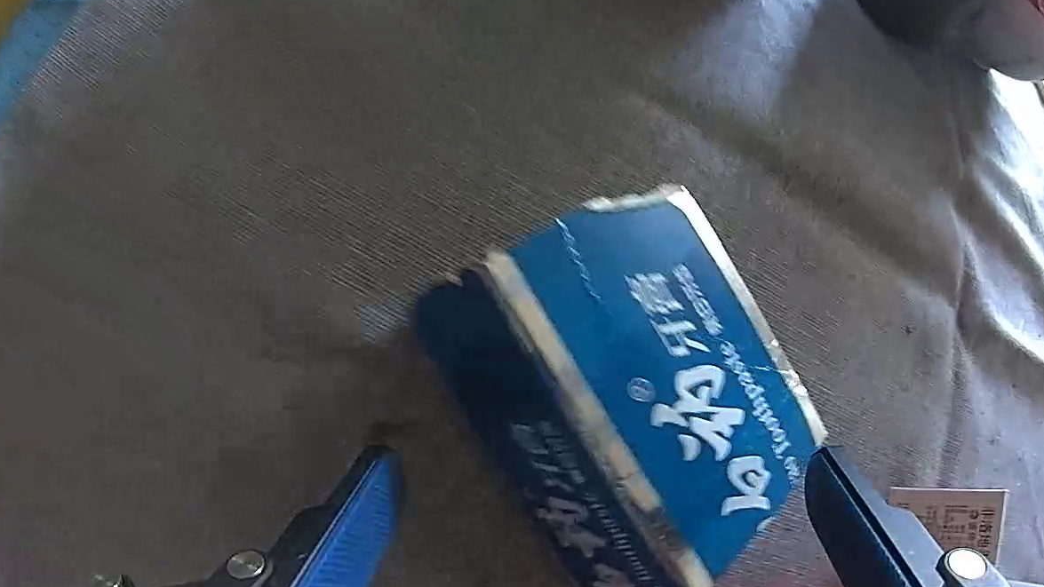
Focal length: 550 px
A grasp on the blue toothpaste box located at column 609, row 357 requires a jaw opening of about 7 centimetres.
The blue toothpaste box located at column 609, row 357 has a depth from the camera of 11 centimetres.
